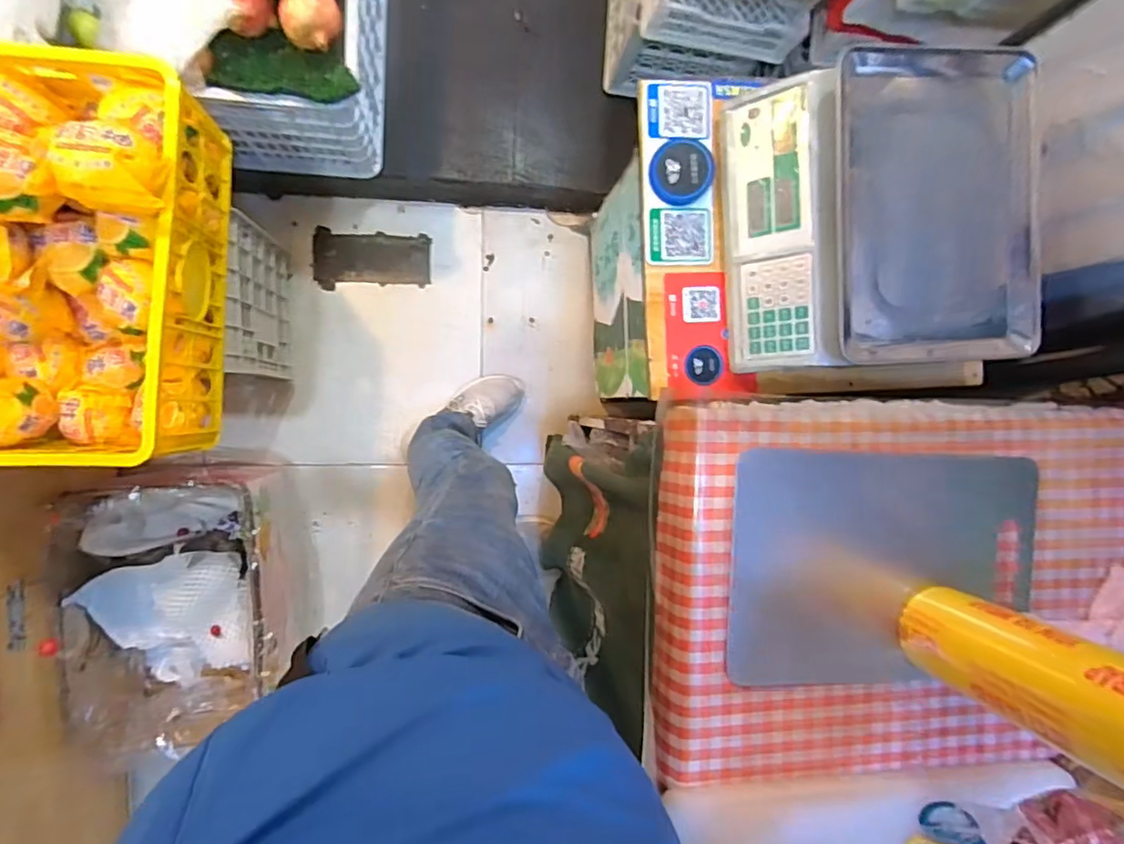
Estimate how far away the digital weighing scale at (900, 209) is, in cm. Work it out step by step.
Edges: (880, 46), (880, 366)
Real span ≈ 38.3 cm
Span in pixels = 366 - 46 = 320 px
Focal length ≈ 590 px
Depth = focal length * real span / span in pixels = 590 * 38.3 / 320 = 70.6 cm
